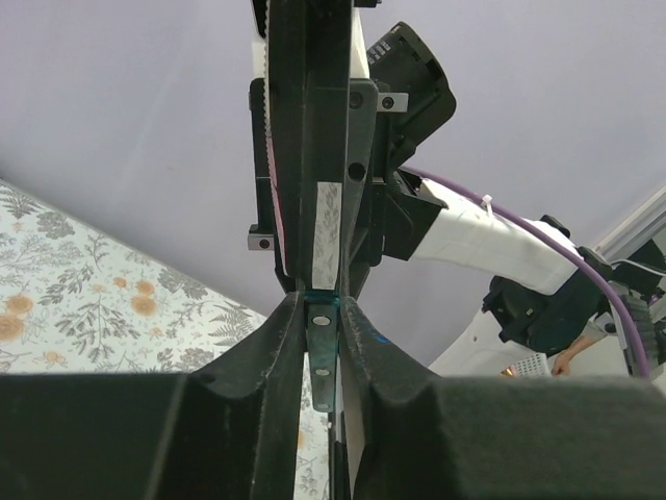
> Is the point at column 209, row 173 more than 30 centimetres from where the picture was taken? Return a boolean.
True
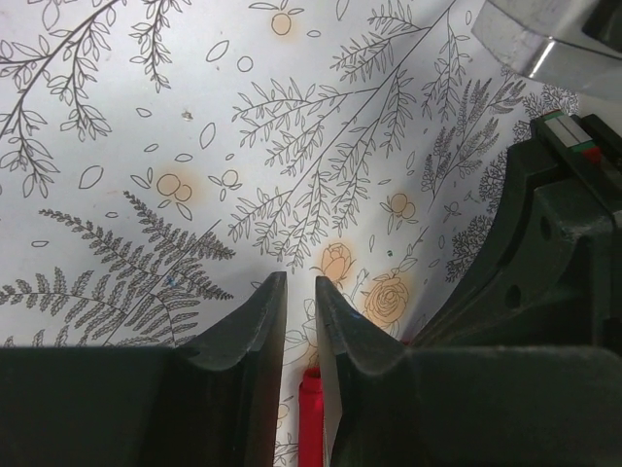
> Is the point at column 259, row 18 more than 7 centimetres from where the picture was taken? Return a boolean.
True
